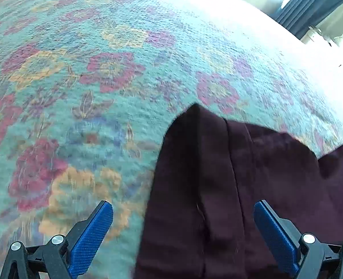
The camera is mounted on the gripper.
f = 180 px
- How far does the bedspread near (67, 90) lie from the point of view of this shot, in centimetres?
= 15.0
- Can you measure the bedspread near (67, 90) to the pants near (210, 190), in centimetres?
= 16.9
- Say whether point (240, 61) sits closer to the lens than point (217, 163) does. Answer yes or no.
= no
